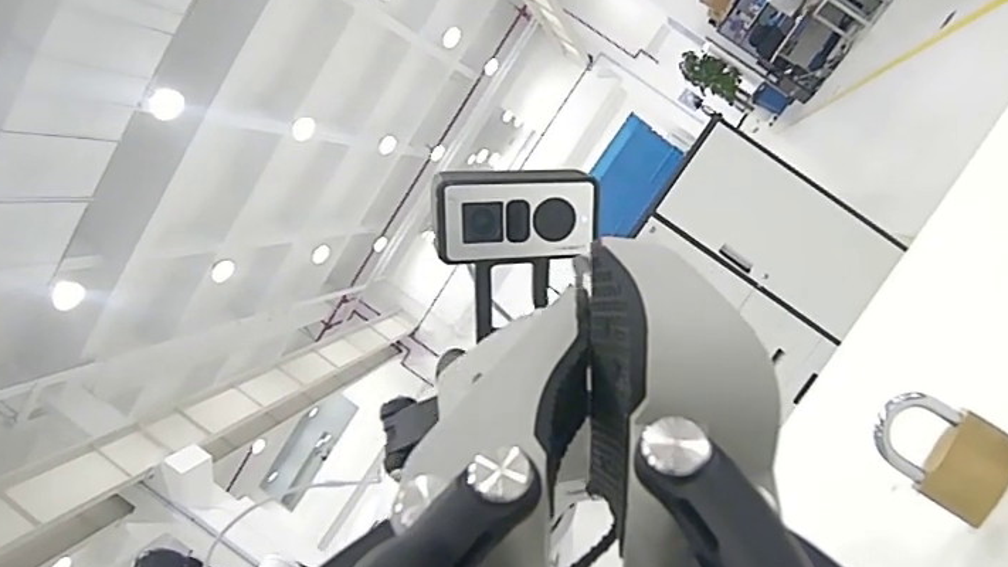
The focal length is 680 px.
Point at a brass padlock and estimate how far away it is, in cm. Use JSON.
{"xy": [973, 464], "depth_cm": 29.3}
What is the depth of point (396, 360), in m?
6.193
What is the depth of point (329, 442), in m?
5.903
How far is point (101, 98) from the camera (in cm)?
325.2
